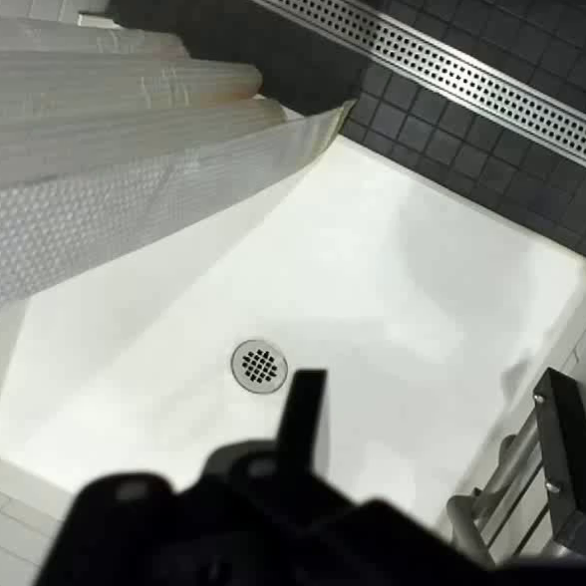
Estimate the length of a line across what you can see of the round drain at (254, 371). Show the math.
Actual size ~ 11.0 cm
Edge pixels: (240, 386), (278, 348)
Apparent size = sqrt((278 - 240)**2 + (386 - 348)**2) = 54 px
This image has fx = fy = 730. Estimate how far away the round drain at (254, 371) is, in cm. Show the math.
Distance from the camera = focal length * actual size / apparent size = 730 * 11.0 / 54 = 148.7 cm
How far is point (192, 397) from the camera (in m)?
1.536
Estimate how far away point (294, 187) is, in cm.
135.8
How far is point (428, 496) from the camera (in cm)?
148.5
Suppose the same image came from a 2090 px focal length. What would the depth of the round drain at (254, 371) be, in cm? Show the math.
Distance from the camera = focal length * actual size / apparent size = 2090 * 11.0 / 54 = 425.7 cm
